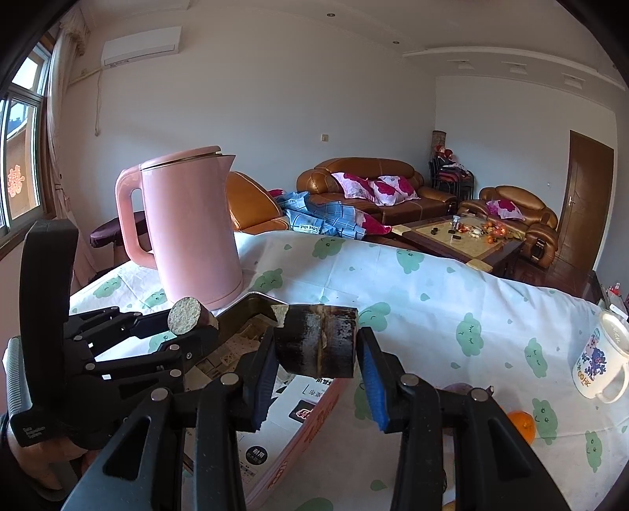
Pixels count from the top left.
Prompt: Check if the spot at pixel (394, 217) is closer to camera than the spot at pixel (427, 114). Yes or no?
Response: yes

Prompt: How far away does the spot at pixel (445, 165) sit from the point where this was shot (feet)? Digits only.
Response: 10.7

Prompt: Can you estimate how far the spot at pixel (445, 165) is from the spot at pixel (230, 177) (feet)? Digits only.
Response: 11.3

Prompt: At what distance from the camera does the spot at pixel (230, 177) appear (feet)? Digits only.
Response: 4.4

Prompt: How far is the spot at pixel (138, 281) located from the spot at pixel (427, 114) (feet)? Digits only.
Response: 15.2

